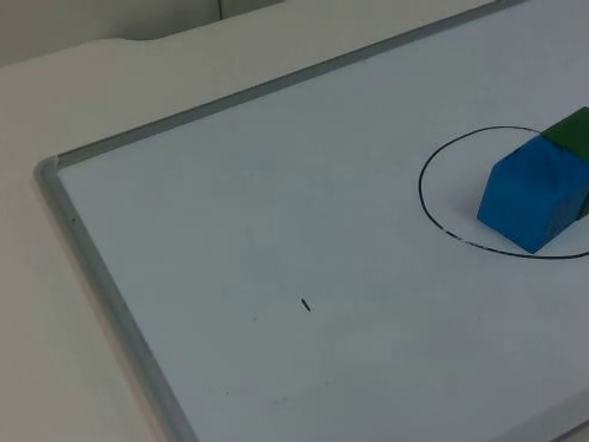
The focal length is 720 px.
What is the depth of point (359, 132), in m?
0.603
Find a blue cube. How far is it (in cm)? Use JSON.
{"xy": [540, 186], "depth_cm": 47.6}
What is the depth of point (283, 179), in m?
0.572
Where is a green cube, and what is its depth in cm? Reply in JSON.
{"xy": [587, 135], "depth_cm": 50.5}
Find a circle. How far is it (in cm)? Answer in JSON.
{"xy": [460, 162], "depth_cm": 57.2}
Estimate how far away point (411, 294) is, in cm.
49.0
